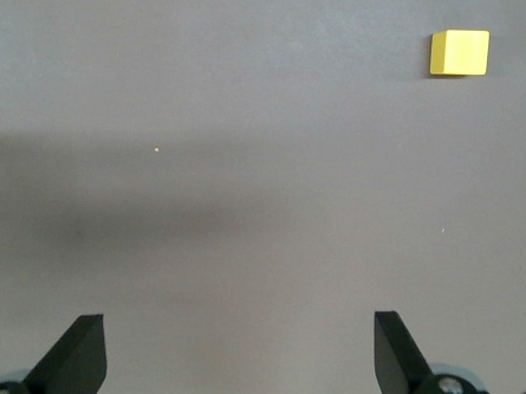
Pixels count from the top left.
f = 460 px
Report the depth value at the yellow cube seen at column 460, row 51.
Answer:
52.2 cm
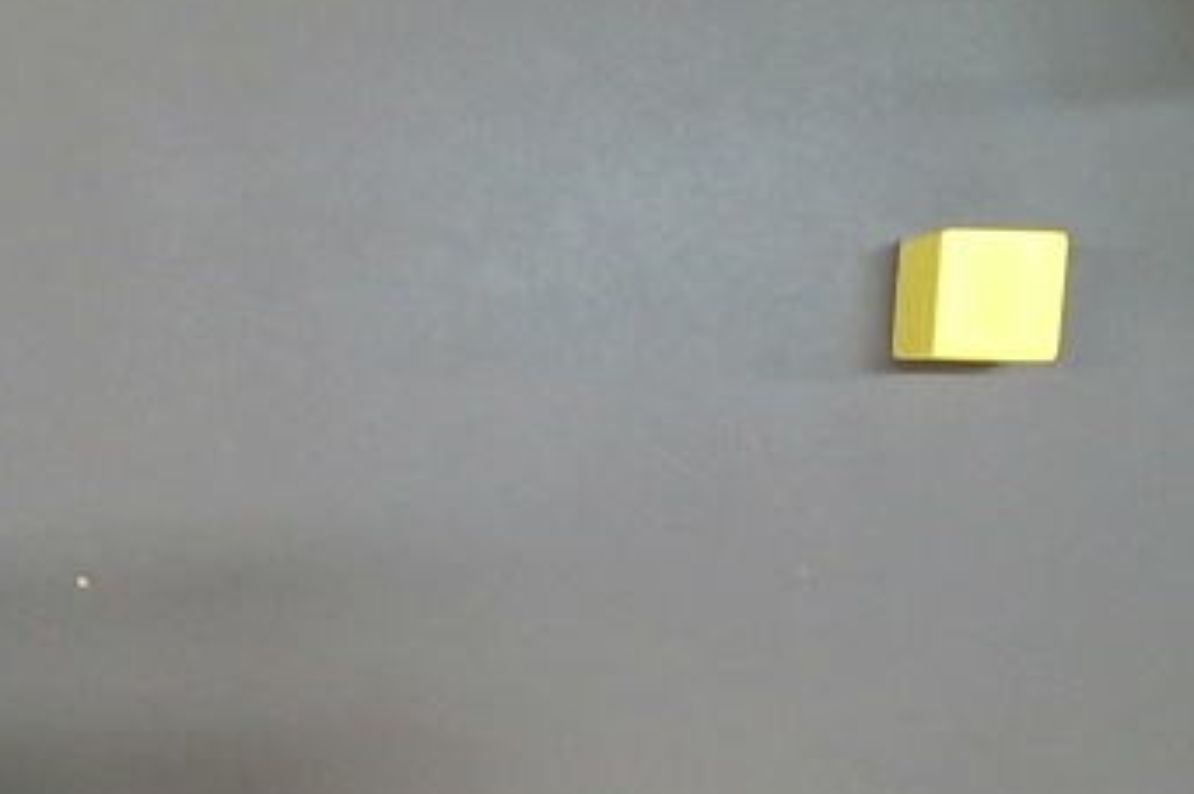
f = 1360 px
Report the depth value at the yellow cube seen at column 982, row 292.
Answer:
52.2 cm
